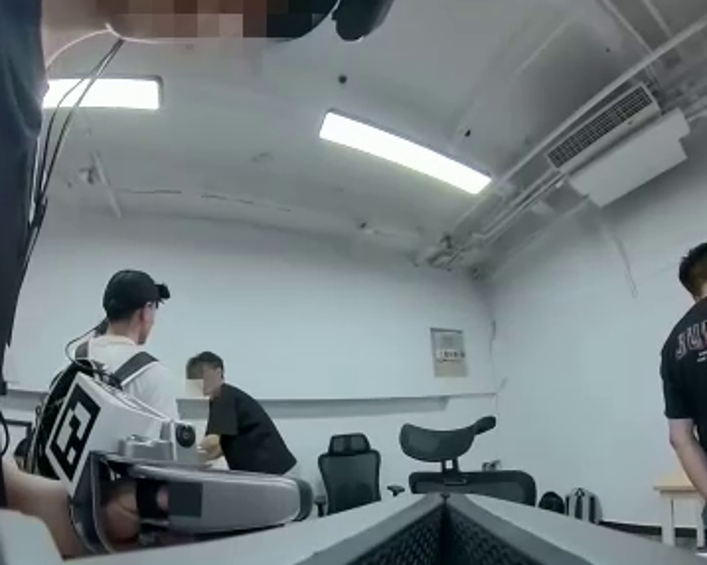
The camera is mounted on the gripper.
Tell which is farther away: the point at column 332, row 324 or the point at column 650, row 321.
The point at column 332, row 324 is deeper.
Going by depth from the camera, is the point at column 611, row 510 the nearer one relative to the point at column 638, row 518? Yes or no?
no
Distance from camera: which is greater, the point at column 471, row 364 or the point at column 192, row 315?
My answer is the point at column 471, row 364.
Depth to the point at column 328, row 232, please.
Around 319 cm.
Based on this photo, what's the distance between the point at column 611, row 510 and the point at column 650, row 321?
It's about 174 cm.
